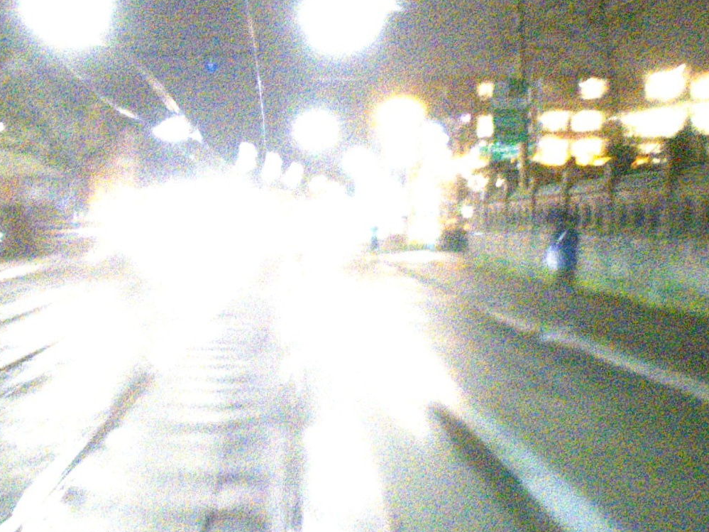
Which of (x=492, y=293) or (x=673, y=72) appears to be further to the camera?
(x=673, y=72)

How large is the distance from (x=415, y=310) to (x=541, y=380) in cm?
920

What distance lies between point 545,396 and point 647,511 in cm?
435

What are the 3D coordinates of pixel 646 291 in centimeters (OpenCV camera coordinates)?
(535, 44, 2125)

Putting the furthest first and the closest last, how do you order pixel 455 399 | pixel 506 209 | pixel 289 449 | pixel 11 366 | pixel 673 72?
1. pixel 506 209
2. pixel 673 72
3. pixel 11 366
4. pixel 455 399
5. pixel 289 449

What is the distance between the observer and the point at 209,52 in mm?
34821

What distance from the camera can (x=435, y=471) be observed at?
7.45m

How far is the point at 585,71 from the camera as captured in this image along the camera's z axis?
31.2 m

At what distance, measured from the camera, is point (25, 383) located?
11.4 meters

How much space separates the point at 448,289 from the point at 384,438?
65.5 ft

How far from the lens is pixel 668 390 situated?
38.7 feet

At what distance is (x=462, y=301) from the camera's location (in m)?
25.8

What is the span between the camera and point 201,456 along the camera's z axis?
774 centimetres

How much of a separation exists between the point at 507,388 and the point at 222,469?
4942 millimetres

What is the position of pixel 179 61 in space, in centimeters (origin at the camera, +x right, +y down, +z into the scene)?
(-535, -597, 3477)

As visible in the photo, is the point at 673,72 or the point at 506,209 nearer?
the point at 673,72

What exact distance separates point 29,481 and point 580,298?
17852 mm

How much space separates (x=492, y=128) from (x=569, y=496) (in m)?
26.3

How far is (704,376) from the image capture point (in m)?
11.8

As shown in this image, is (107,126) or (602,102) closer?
(602,102)

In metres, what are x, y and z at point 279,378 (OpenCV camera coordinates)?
(-0.78, 1.09, 11.80)

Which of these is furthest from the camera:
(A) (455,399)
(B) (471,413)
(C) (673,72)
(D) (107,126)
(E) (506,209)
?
(D) (107,126)

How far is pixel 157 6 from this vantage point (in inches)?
1369
